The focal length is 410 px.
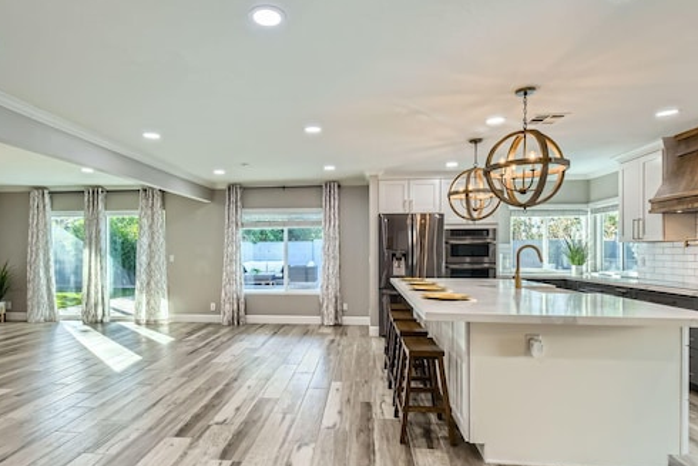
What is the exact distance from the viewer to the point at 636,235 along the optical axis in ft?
16.5

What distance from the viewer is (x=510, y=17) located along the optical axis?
2.18 metres

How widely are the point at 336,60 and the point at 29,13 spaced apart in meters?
1.62

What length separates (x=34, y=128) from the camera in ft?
11.0

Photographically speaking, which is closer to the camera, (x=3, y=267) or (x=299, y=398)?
(x=299, y=398)

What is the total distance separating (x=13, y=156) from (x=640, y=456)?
22.4 ft

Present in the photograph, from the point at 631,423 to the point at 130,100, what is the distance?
4.07 m

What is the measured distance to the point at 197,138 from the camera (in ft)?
14.1

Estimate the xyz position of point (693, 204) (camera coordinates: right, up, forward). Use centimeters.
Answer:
(323, 26, 408)

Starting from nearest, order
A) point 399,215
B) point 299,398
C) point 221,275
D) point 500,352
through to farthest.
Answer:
point 500,352
point 299,398
point 399,215
point 221,275

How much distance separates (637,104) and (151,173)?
5342mm

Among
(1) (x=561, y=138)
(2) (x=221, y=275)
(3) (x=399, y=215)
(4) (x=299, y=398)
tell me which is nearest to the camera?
(4) (x=299, y=398)

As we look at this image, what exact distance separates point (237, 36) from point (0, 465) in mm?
2912

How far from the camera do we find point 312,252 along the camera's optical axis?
7459 millimetres

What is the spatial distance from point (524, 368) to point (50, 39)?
3352 millimetres

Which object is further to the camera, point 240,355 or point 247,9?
point 240,355

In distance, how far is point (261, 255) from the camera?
7.54 m

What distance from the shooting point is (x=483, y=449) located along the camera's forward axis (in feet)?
8.35

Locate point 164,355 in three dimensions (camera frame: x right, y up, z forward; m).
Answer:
(-2.33, -1.55, 4.95)

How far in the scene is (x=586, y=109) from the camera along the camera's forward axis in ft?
11.8

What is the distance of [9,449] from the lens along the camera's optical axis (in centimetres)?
249

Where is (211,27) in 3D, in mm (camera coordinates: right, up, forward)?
(-736, 1086, 2182)
